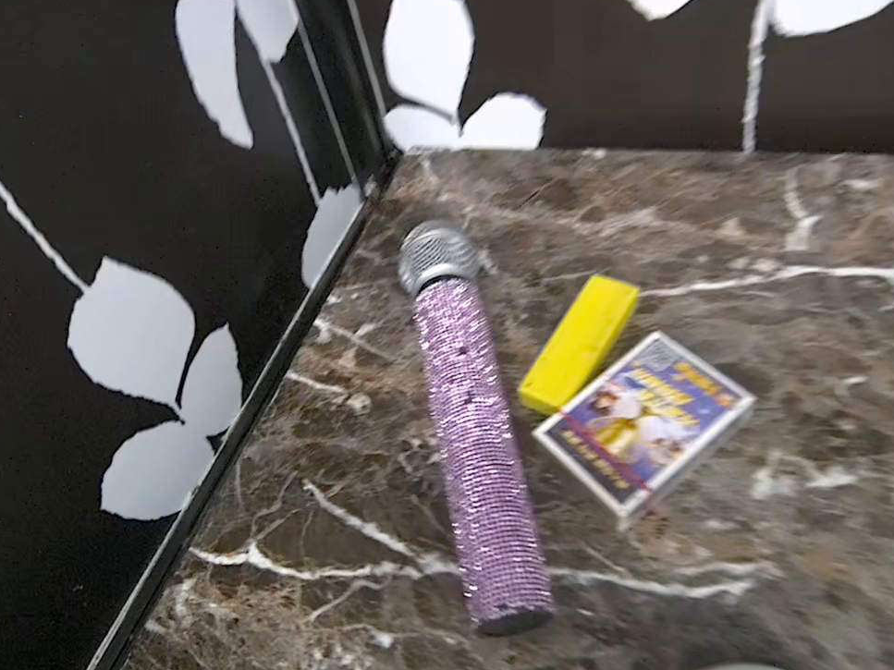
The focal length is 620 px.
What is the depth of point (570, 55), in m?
0.430
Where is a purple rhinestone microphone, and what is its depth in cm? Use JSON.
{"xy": [436, 267], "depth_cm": 36.7}
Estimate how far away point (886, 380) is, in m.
0.309
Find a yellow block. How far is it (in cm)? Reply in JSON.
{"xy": [596, 317], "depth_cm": 35.6}
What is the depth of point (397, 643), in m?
0.292
